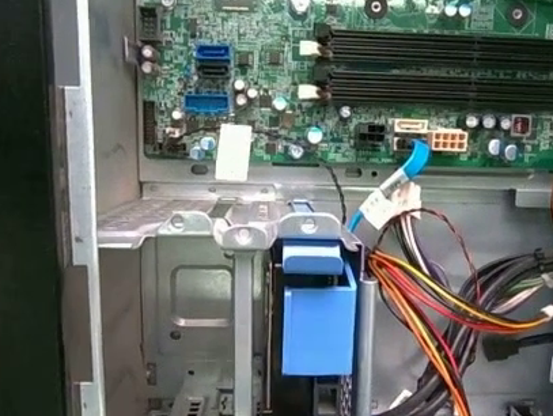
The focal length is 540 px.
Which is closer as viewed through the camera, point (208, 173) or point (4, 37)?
point (4, 37)

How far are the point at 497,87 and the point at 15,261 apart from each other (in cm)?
24.5

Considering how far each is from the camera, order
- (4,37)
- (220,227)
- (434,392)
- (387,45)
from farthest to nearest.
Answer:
(387,45), (434,392), (220,227), (4,37)

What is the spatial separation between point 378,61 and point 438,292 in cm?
12.2

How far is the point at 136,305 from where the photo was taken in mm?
291

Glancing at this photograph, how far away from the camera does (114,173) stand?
0.824 ft

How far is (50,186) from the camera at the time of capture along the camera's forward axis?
0.434 feet

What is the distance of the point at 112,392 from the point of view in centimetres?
22.9

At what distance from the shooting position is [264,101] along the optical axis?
0.28 metres

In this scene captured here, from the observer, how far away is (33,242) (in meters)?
0.13

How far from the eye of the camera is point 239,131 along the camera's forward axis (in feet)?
0.75

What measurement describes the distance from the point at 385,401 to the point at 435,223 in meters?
0.11

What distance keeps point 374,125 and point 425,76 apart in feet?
0.12

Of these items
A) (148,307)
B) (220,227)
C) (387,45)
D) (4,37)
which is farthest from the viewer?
(148,307)

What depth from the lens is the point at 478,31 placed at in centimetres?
28.2

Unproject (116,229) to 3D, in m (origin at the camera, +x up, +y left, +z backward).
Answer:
(-0.007, 0.048, -0.165)

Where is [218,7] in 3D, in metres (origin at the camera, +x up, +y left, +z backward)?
(0.100, 0.029, -0.278)

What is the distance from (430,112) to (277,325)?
0.570ft

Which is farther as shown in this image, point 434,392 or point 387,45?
point 387,45

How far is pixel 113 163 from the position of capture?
251mm

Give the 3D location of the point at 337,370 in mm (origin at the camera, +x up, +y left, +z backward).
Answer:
(-48, -18, -155)

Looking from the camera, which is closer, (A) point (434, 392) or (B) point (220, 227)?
(B) point (220, 227)

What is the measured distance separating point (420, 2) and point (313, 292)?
19.4 centimetres
